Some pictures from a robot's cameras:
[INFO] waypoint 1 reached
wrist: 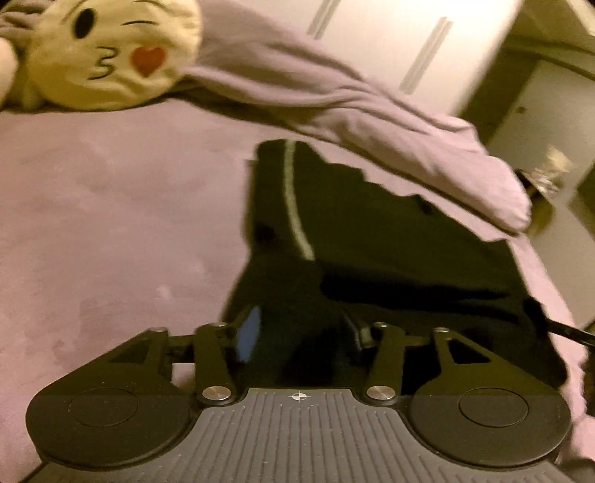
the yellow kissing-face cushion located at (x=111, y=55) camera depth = 0.264 metres
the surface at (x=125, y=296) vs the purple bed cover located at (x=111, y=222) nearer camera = the surface at (x=125, y=296)
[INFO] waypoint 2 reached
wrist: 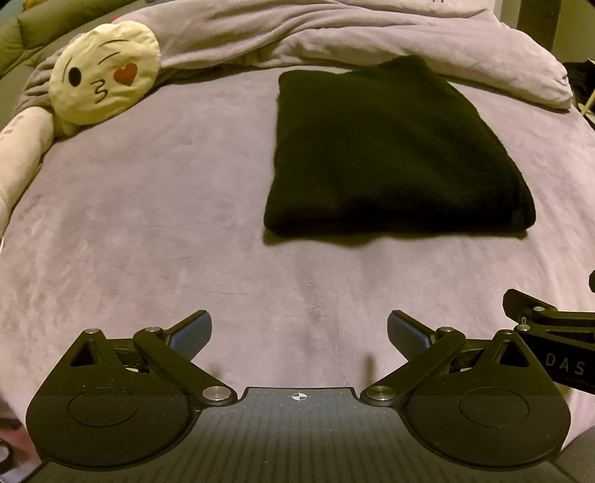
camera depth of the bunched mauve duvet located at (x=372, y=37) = 0.459 metres
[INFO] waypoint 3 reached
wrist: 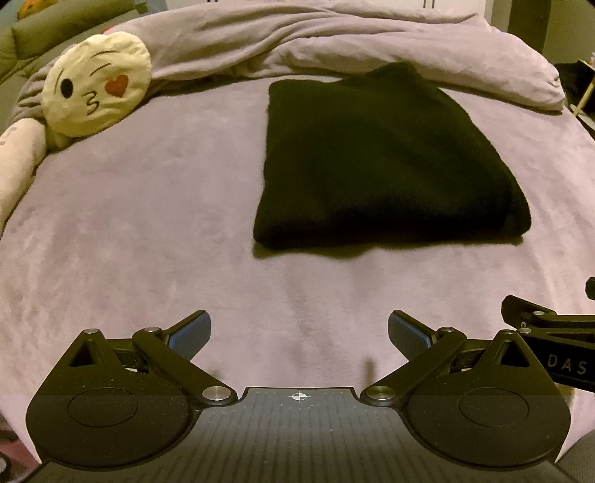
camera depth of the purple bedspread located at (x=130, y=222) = 0.296 metres
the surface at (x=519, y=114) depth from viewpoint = 0.416 metres
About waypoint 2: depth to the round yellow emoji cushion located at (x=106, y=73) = 0.419 metres
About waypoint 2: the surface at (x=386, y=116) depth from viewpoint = 0.253 metres
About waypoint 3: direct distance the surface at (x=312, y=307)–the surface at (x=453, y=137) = 0.218 metres
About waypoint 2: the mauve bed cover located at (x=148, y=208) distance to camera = 0.300 metres
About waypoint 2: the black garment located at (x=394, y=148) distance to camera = 0.235 metres
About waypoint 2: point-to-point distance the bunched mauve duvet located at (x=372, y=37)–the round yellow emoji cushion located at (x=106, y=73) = 0.595 metres
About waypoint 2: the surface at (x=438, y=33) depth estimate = 0.445 metres
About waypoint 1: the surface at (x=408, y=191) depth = 0.540 metres
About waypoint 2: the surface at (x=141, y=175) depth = 0.345 metres
